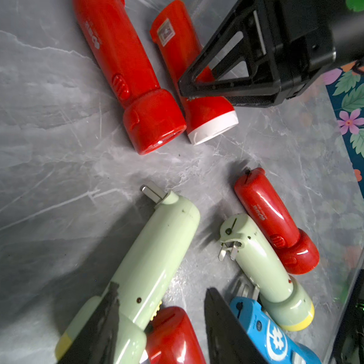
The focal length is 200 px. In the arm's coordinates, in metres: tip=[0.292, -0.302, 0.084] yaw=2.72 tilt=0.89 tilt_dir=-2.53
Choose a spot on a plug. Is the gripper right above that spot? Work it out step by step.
Plug: pixel (152, 192)
Where the gripper would land: (136, 285)
Offset right in the image ≈ 0.024 m
Offset up in the image ≈ 0.062 m
Image right, in the arm's axes = (cos(yaw), sin(yaw)) = (cos(2.72), sin(2.72)) = (-0.912, 0.409)
Image up, in the arm's axes = (-sin(yaw), cos(yaw)) = (-0.409, -0.912)
Move = offset right × image right + offset up × image up = 0.024 × (-0.912, 0.409) + 0.062 × (-0.409, -0.912) = (-0.047, -0.047) m
Goal = tip + move = (0.292, -0.302) + (-0.047, -0.047) = (0.245, -0.349) m
Distance to move = √((-0.047)² + (-0.047)²) = 0.066 m
Lined up (within 0.02 m)? 0.066 ≥ 0.02, so no
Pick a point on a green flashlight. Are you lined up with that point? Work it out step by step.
Green flashlight: pixel (155, 249)
Where the gripper would land: (136, 285)
Offset right in the image ≈ 0.013 m
Offset up in the image ≈ 0.019 m
Image right, in the arm's axes = (cos(yaw), sin(yaw)) = (cos(2.72), sin(2.72)) = (-0.912, 0.409)
Image up, in the arm's axes = (-sin(yaw), cos(yaw)) = (-0.409, -0.912)
Move = offset right × image right + offset up × image up = 0.013 × (-0.912, 0.409) + 0.019 × (-0.409, -0.912) = (-0.020, -0.012) m
Goal = tip + move = (0.292, -0.302) + (-0.020, -0.012) = (0.272, -0.314) m
Distance to move = √((-0.020)² + (-0.012)²) = 0.023 m
Lined up (within 0.02 m)? 0.023 ≥ 0.02, so no
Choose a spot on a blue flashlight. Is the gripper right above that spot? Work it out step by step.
Blue flashlight: pixel (272, 337)
Where the gripper would land: (136, 285)
Offset right in the image ≈ 0.140 m
Offset up in the image ≈ -0.056 m
Image right, in the arm's axes = (cos(yaw), sin(yaw)) = (cos(2.72), sin(2.72)) = (-0.912, 0.409)
Image up, in the arm's axes = (-sin(yaw), cos(yaw)) = (-0.409, -0.912)
Move = offset right × image right + offset up × image up = 0.140 × (-0.912, 0.409) + (-0.056) × (-0.409, -0.912) = (-0.105, 0.108) m
Goal = tip + move = (0.292, -0.302) + (-0.105, 0.108) = (0.187, -0.194) m
Distance to move = √((-0.105)² + 0.108²) = 0.151 m
Lined up (within 0.02 m)? 0.151 ≥ 0.02, so no
